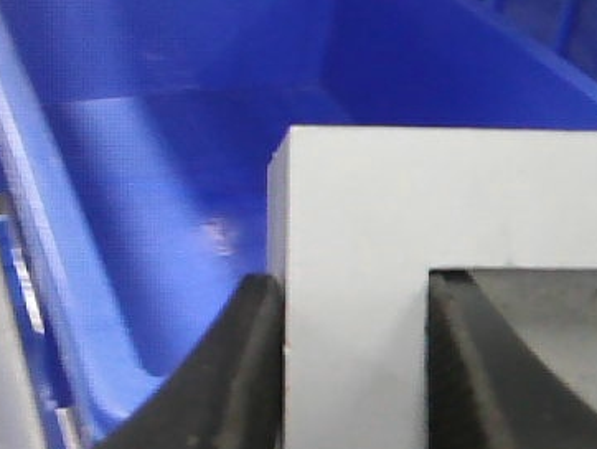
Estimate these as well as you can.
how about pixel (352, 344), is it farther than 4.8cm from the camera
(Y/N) Y
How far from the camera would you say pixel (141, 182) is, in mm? about 618mm
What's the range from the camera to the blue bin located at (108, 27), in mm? about 656mm
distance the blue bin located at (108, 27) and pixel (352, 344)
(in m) about 0.602m
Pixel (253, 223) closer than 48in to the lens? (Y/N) Y
